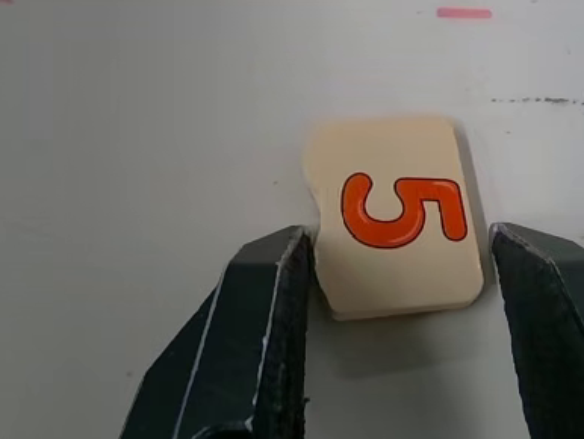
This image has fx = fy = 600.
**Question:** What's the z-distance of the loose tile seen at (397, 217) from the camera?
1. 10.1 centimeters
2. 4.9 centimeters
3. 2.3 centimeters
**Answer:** 1. 10.1 centimeters

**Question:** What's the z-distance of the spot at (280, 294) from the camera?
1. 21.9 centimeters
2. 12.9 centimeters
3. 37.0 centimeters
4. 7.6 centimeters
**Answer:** 4. 7.6 centimeters

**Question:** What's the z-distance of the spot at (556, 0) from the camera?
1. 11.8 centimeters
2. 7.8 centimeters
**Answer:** 1. 11.8 centimeters

